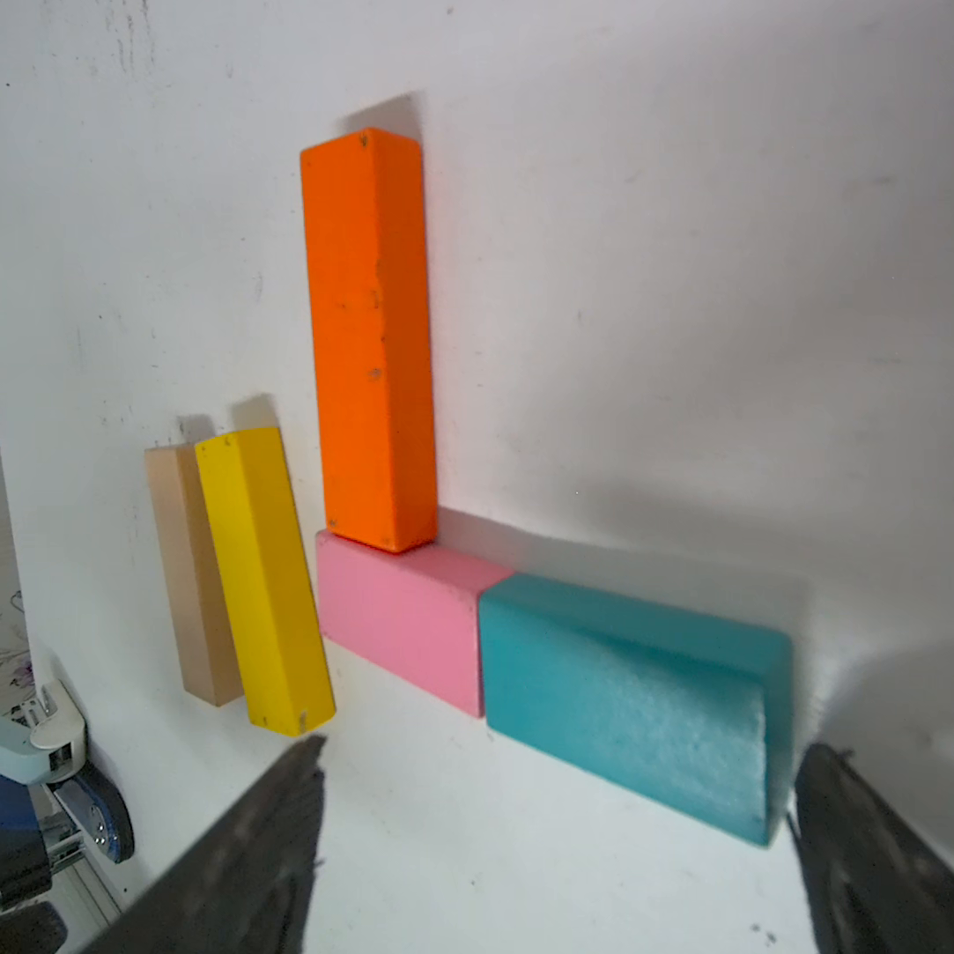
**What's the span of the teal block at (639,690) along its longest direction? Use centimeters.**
About 5.8cm

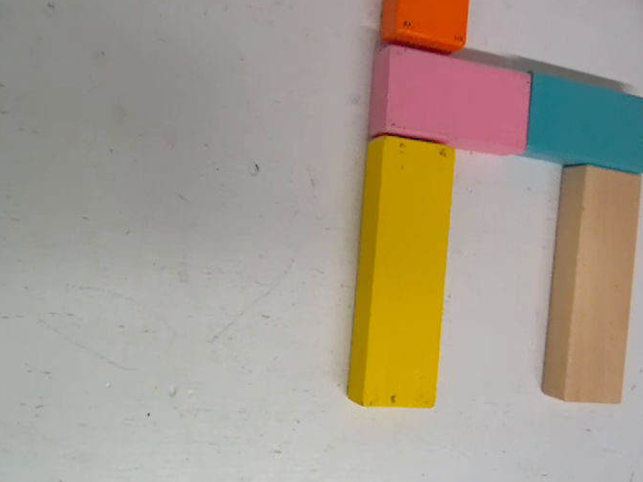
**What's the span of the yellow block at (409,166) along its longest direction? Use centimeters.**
About 8.8cm

